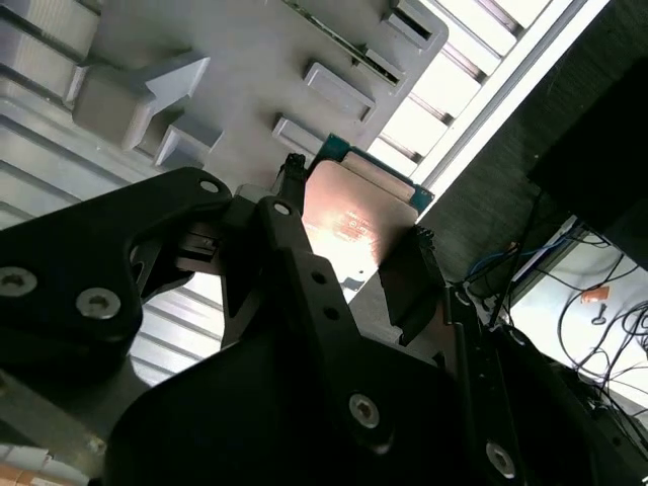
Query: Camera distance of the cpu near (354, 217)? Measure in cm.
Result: 14.5
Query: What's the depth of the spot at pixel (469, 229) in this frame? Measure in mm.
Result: 1349
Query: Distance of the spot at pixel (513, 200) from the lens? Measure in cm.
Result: 129.5
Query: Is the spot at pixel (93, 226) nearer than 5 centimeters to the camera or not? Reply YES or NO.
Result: NO.
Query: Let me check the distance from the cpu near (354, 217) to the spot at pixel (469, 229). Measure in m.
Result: 1.297
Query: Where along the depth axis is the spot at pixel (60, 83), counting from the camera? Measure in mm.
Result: 310
